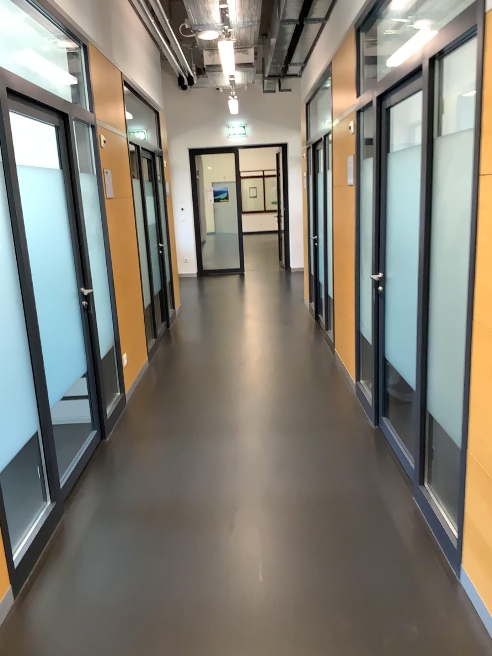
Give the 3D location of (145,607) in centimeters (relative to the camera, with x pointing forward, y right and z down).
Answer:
(221, -39, 109)

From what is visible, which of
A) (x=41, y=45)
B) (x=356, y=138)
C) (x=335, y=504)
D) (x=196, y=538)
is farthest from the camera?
(x=41, y=45)

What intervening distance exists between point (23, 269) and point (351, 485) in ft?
6.47

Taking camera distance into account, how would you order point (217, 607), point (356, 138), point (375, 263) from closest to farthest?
point (217, 607), point (375, 263), point (356, 138)

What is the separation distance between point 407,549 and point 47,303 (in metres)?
2.21

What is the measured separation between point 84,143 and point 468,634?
3510 mm

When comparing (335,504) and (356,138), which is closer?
(335,504)

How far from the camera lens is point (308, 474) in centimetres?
318

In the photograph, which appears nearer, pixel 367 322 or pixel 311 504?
pixel 311 504

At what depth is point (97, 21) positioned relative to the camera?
4.24 metres

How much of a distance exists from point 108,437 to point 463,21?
3062 millimetres

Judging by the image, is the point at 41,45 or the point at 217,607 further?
the point at 41,45

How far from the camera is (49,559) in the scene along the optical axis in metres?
2.54

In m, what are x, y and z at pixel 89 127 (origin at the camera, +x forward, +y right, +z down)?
(3.88, -1.07, -1.37)

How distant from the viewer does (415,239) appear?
2.60 meters

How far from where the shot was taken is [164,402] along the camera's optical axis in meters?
4.42

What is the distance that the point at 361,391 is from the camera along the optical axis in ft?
13.6

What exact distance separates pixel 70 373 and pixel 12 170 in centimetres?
118

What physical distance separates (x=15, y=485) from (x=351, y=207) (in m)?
3.07

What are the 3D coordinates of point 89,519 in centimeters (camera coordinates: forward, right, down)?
(283, -78, 95)

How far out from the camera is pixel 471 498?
83.4 inches

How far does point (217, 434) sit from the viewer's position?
377cm

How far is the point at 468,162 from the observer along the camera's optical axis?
6.37ft
